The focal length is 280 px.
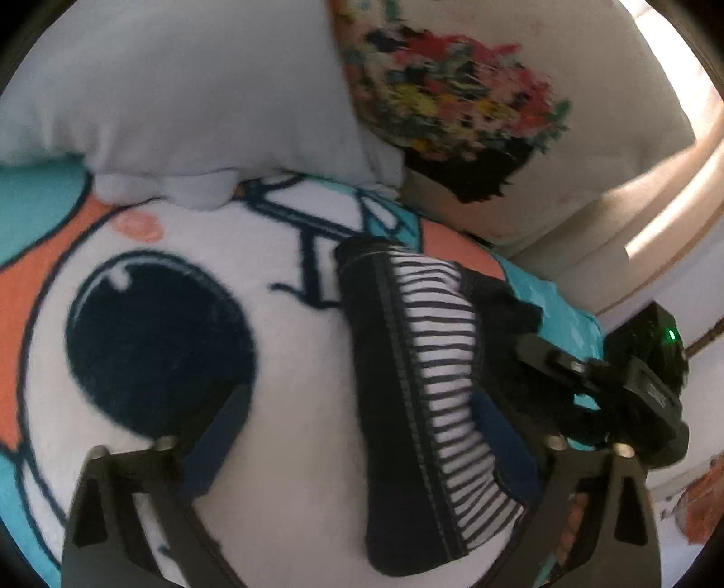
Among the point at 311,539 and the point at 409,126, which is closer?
the point at 311,539

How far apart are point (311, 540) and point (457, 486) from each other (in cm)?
7.0

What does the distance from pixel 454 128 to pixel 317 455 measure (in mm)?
221

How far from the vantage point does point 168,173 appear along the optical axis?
131 millimetres

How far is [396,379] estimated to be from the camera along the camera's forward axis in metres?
0.10

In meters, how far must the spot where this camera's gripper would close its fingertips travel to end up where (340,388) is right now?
0.02

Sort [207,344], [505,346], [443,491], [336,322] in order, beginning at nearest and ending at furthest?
[443,491] < [207,344] < [505,346] < [336,322]

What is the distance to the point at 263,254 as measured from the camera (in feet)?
0.52

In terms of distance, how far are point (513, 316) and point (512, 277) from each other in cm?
20.1

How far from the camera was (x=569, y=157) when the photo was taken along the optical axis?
15.1 cm

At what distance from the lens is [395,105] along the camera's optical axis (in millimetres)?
161

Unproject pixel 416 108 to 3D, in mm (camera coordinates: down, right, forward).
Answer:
(-136, 40, 157)

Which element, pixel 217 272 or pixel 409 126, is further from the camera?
pixel 409 126

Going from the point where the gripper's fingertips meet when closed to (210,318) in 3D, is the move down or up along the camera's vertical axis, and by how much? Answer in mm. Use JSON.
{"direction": "up", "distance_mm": 27}

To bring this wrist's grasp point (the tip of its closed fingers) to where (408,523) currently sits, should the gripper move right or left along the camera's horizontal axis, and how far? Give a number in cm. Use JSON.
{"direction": "right", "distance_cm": 1.9}

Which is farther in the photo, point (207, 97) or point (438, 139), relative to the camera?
point (438, 139)

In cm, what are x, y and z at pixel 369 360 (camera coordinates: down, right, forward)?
(2.4, 0.4, 11.7)

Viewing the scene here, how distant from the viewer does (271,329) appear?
0.454 ft

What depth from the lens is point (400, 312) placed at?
0.11 m

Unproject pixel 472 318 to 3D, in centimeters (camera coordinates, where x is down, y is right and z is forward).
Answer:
(0.7, 5.5, 12.7)

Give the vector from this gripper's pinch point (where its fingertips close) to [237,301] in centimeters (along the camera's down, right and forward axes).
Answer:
(-3.6, -6.4, 0.6)

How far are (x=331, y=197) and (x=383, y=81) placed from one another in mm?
102

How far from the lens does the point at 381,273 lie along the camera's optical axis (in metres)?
0.12

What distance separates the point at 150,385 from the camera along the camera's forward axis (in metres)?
0.09

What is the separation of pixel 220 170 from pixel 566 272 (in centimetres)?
55.9

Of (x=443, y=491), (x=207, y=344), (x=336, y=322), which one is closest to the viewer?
(x=443, y=491)

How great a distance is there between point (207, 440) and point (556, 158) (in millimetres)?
271
